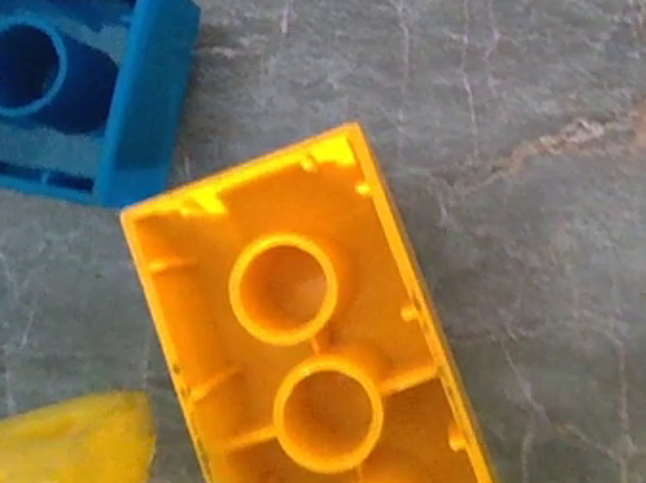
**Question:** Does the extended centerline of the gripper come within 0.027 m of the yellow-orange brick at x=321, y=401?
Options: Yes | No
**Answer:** Yes

